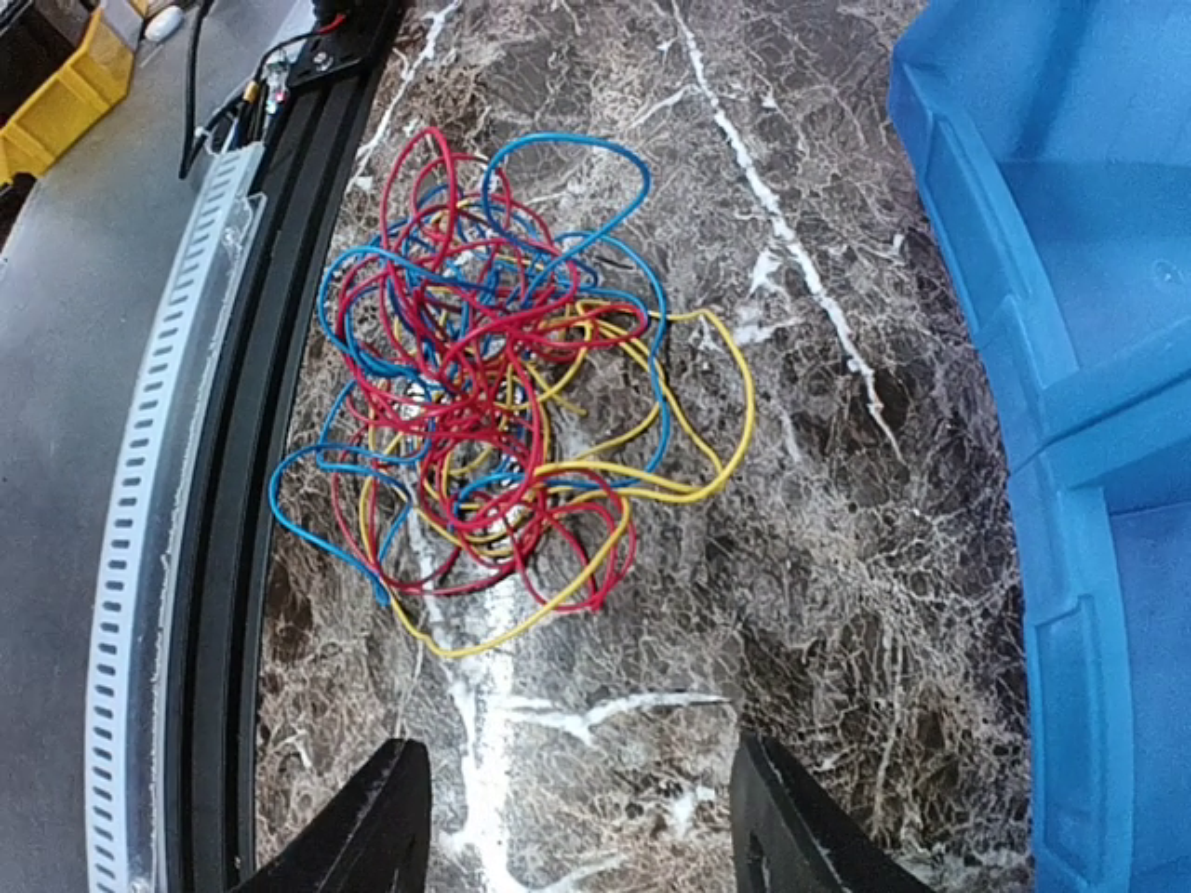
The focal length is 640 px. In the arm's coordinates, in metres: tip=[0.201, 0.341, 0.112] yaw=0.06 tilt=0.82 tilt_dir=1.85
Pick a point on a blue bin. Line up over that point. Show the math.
Blue bin: at (1039, 112)
Going straight down, the gripper lands at: (654, 722)
Error right in the image: about 0.171 m
Error up in the image: about 0.202 m
Image right, in the arm's axes = (cos(yaw), sin(yaw)) = (cos(0.06), sin(0.06)) = (0.998, 0.060)
Image up, in the arm's axes = (-sin(yaw), cos(yaw)) = (-0.060, 0.998)
Move = error right * image right + error up * image up = 0.171 * (0.998, 0.060) + 0.202 * (-0.060, 0.998) = (0.159, 0.212) m
New position = tip + move = (0.201, 0.341) + (0.159, 0.212) = (0.360, 0.553) m
Distance to move = sqrt(0.159^2 + 0.212^2) = 0.265 m
Lined up already (within 0.02 m)? 0.265 >= 0.02, so no
